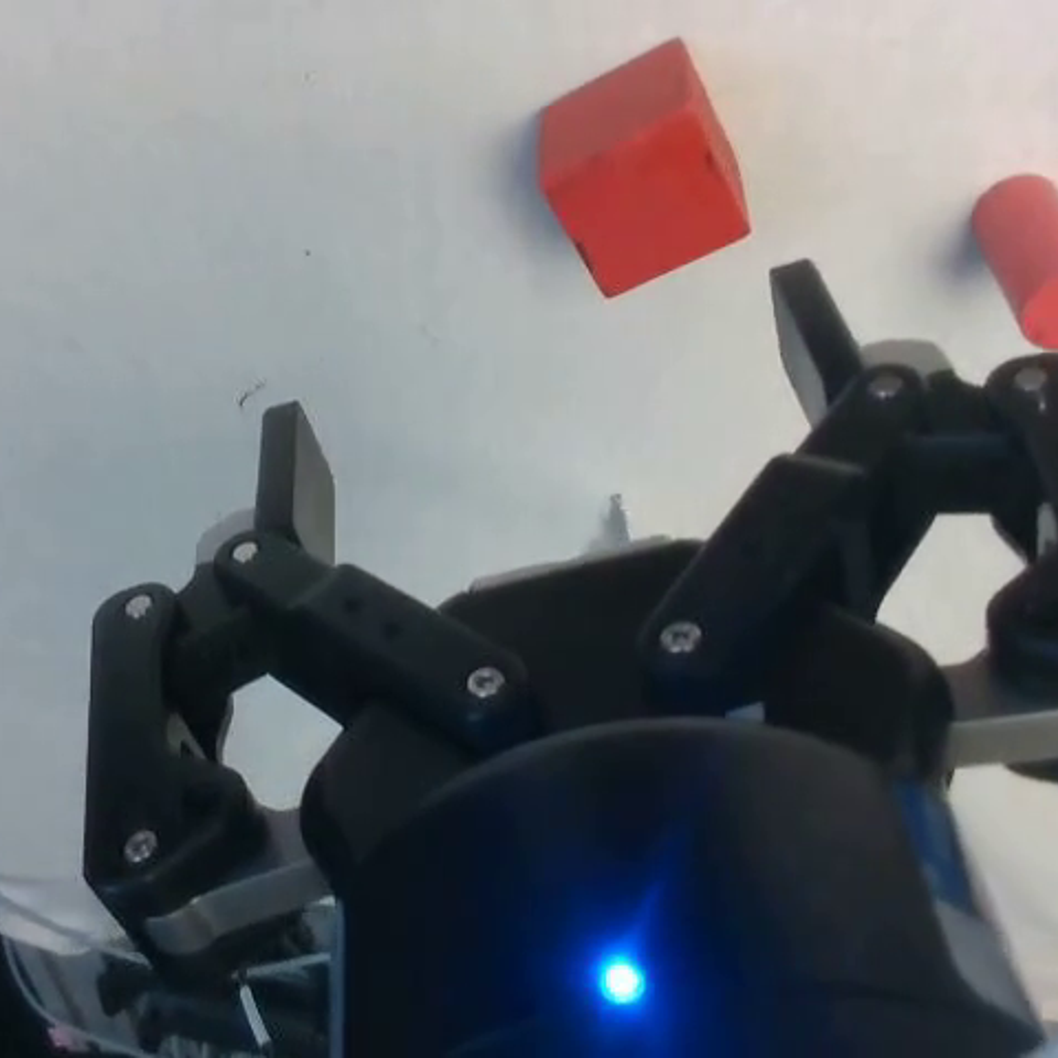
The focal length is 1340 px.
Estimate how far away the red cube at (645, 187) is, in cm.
43.4
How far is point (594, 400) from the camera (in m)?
0.521
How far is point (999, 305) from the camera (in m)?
0.478
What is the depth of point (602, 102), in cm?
41.9
